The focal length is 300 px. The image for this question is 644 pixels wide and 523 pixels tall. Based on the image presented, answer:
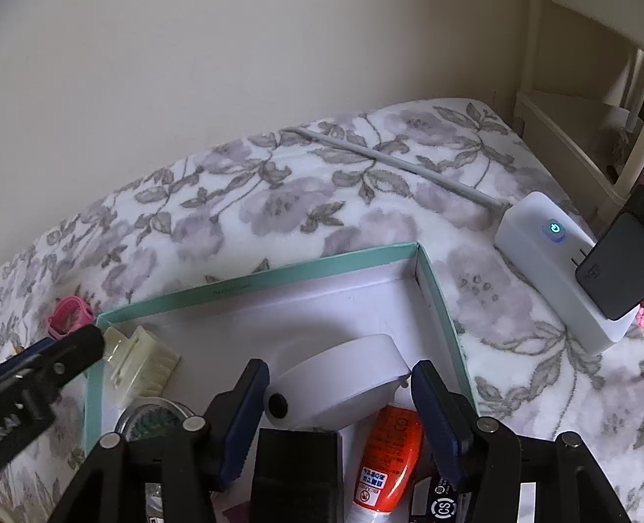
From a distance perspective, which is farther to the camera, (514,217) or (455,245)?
(455,245)

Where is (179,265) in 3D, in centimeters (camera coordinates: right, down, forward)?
(-11.7, 0.2, 22.9)

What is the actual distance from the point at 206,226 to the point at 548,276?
10.28 inches

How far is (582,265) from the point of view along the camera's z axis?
0.12 metres

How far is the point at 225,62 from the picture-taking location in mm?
264

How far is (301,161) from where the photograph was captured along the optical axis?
272 millimetres

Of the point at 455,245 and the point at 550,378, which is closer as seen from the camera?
the point at 550,378

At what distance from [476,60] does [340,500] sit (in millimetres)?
445

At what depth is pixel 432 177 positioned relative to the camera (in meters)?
0.23

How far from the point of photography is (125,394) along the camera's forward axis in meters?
0.14

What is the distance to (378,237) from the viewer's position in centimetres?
20.9

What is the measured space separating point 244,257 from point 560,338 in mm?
227

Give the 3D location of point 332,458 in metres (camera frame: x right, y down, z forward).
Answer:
(0.004, 0.085, 0.111)

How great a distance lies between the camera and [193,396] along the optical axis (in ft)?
0.54

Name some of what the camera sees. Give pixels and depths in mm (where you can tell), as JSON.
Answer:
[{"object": "white power strip", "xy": [557, 268], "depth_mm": 143}, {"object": "orange tube", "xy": [387, 460], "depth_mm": 111}, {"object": "black block", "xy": [296, 480], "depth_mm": 107}, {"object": "black charger", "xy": [624, 263]}]

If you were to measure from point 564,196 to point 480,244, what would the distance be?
0.12 metres

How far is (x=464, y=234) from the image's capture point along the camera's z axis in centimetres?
19.9

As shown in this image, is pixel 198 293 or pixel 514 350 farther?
pixel 198 293
